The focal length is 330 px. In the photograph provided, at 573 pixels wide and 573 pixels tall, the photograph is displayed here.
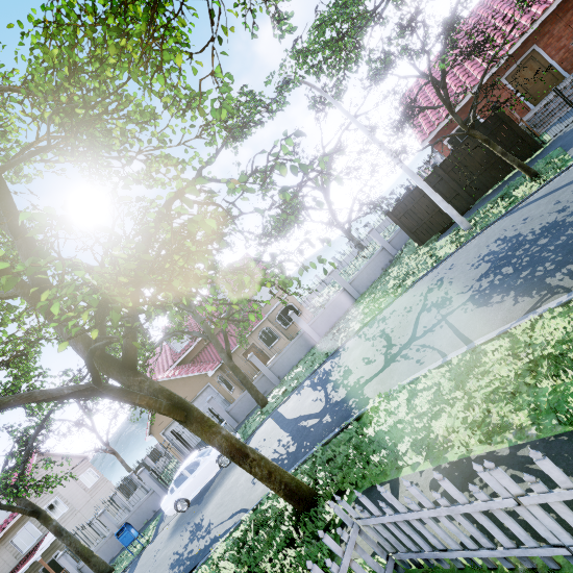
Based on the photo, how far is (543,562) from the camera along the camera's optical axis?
9.92 ft

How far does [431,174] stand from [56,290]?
53.6ft

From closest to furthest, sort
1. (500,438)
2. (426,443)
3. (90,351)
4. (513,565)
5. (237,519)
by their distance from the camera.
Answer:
(513,565) < (500,438) < (90,351) < (426,443) < (237,519)

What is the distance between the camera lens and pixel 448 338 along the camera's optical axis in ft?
26.3

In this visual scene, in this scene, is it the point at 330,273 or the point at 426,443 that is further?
the point at 330,273

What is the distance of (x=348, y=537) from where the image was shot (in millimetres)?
3883

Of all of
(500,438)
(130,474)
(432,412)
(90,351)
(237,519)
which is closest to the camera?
(500,438)

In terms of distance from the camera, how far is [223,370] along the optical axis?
2845cm

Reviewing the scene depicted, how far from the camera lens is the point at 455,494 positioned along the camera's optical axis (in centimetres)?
306

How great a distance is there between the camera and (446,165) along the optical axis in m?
15.5

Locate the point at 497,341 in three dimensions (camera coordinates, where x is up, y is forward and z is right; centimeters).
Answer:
(-102, 623, 388)

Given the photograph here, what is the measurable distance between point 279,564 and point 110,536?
19705mm

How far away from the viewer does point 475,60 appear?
18.4 meters

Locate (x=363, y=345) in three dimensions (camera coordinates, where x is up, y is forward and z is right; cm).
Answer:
(-232, 1300, 296)

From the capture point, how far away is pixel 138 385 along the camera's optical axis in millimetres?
6575

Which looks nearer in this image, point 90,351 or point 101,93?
point 90,351

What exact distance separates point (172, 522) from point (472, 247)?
17545 millimetres

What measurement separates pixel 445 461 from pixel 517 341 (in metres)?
2.54

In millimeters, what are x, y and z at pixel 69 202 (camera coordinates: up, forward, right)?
(615, 2443, -1610)

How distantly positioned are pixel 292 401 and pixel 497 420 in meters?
11.1

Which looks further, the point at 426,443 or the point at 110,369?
the point at 110,369

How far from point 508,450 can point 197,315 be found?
16.1 meters

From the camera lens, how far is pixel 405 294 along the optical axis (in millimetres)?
13865
